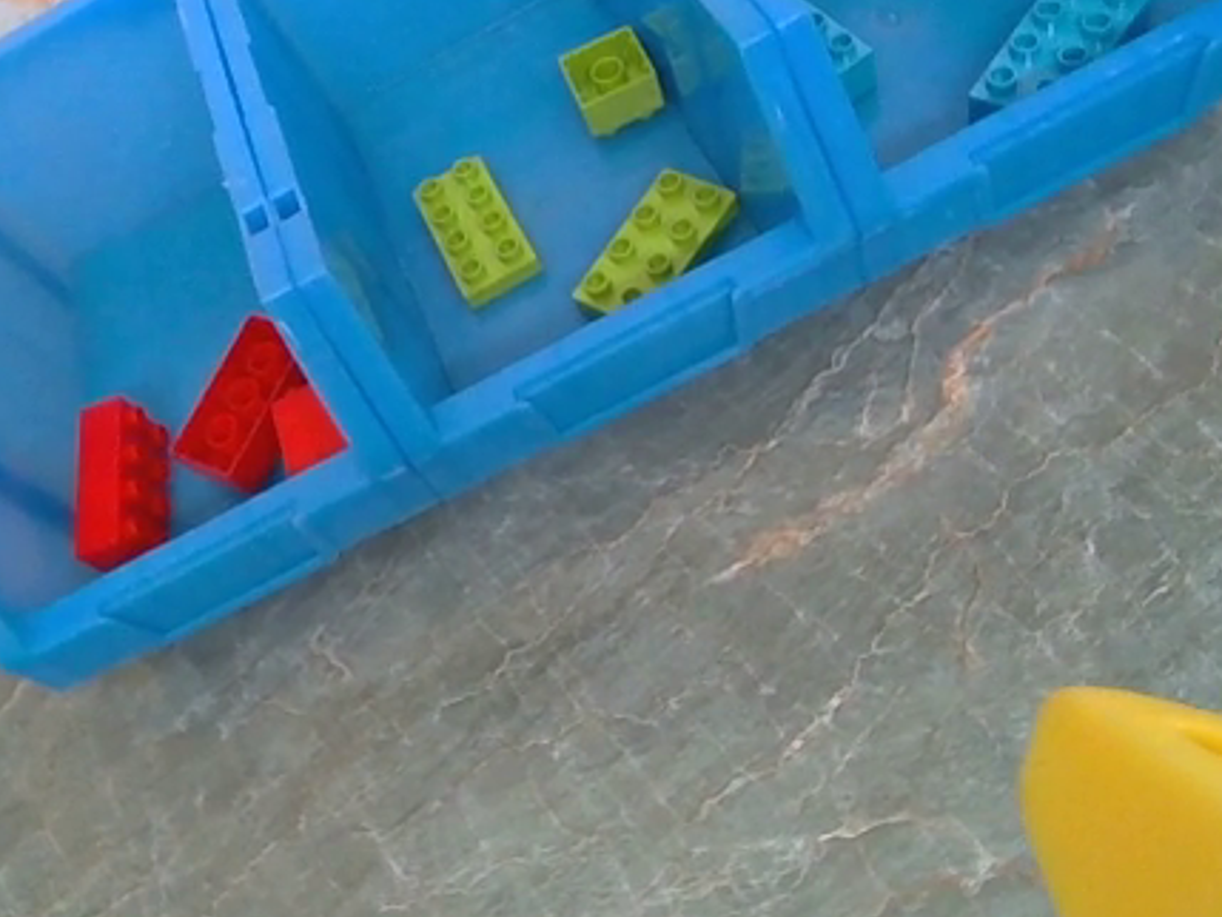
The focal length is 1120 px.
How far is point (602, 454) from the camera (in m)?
0.387
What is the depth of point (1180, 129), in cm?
37.0
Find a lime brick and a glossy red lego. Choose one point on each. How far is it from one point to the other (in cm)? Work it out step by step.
Lime brick: pixel (482, 243), depth ≈ 43.8 cm
Glossy red lego: pixel (121, 477), depth ≈ 41.7 cm
Gap in the image plane ≈ 16.2 cm
Depth gap = 43.8 - 41.7 = 2.1 cm
Distance = sqrt(gap in the image plane^2 + depth gap^2) = sqrt(16.2^2 + 2.1^2) = 16.3 cm
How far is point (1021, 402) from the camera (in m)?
0.343
